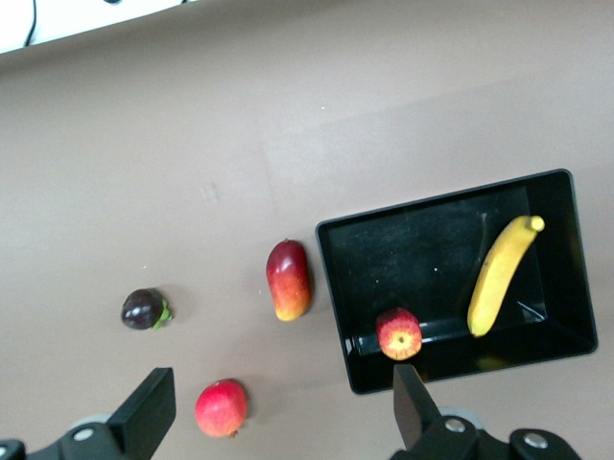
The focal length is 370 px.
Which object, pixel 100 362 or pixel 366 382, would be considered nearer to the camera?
pixel 366 382

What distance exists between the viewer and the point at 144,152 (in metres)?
0.577

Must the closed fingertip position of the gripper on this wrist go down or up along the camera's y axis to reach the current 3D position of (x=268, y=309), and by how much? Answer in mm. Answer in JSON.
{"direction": "down", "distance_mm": 58}

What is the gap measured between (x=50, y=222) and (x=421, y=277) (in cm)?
60.2

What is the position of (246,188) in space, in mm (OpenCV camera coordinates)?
(-98, -71, 573)

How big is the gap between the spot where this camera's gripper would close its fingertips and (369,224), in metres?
0.419

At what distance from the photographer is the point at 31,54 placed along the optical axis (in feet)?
1.873

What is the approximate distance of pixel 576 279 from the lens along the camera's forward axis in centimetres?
47.5

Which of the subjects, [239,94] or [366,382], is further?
[239,94]

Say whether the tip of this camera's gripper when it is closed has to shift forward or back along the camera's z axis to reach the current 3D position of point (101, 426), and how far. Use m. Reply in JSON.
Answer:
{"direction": "back", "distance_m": 0.056}

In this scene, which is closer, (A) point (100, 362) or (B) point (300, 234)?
(B) point (300, 234)

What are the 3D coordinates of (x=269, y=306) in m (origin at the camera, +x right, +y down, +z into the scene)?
(-0.065, 0.115, 0.593)

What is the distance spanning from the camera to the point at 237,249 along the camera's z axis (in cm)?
58.5

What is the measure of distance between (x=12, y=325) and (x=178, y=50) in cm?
53.7

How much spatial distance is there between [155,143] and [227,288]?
254mm

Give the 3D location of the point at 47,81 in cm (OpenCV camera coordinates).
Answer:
(-40.9, -23.8, 57.5)

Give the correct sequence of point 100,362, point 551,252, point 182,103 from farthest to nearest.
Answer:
point 100,362
point 182,103
point 551,252

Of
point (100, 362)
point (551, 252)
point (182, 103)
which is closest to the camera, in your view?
point (551, 252)

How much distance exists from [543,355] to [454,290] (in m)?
0.140

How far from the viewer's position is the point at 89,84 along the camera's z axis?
570 mm

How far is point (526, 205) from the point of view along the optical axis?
54.5cm

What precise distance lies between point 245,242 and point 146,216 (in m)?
0.165

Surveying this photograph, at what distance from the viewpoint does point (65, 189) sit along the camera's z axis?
0.593m

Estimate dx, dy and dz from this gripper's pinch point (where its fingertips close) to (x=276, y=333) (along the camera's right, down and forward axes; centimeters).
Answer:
(-4.3, 9.9, 43.4)

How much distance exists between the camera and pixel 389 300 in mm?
577

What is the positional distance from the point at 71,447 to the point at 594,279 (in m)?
0.670

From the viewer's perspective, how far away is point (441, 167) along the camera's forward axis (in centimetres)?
54.9
